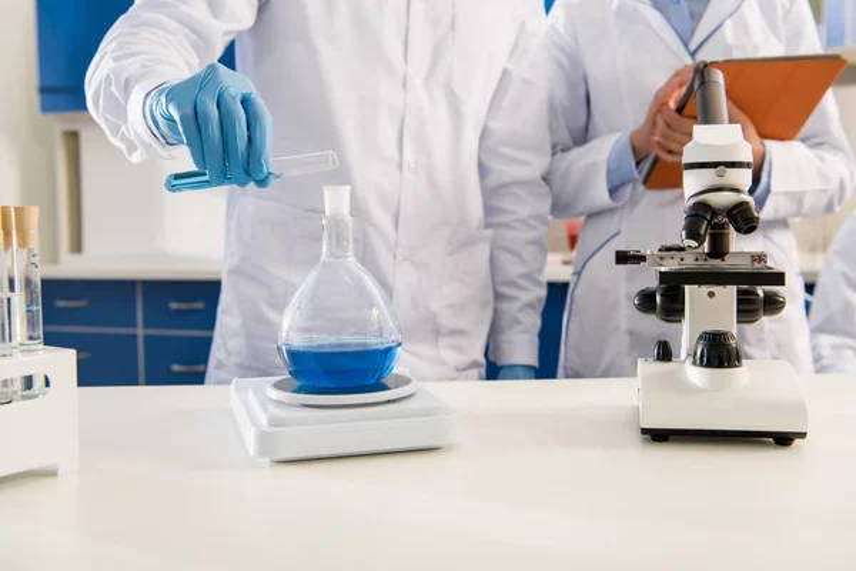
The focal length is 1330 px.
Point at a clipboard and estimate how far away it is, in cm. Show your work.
Pixel: (759, 100)
Edge pixels: (639, 170), (842, 56)
Size in the image = sqrt((842 - 639)**2 + (170 - 56)**2) = 233 px
Actual size ~ 30.1 cm
Distance from the camera = focal length * actual size / size in the image = 1330 * 30.1 / 233 = 171.8 cm
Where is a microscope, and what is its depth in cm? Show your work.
Pixel: (715, 300)
Edge pixels: (704, 63), (721, 434)
Size in the image = sqrt((721 - 704)**2 + (434 - 63)**2) = 371 px
Actual size ~ 33.7 cm
Distance from the camera = focal length * actual size / size in the image = 1330 * 33.7 / 371 = 120.8 cm
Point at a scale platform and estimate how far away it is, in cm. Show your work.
Pixel: (338, 420)
Edge pixels: (236, 417), (452, 420)
Size in the image = sqrt((452 - 236)**2 + (420 - 417)**2) = 216 px
Actual size ~ 19.0 cm
Distance from the camera = focal length * actual size / size in the image = 1330 * 19.0 / 216 = 117.0 cm
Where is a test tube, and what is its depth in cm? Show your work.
Pixel: (29, 291)
Edge pixels: (26, 206), (33, 397)
Size in the image = sqrt((33 - 26)**2 + (397 - 206)**2) = 191 px
Actual size ~ 16.1 cm
Distance from the camera = focal length * actual size / size in the image = 1330 * 16.1 / 191 = 112.1 cm
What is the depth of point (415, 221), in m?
1.82
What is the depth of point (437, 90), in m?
1.82
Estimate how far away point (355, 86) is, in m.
1.78
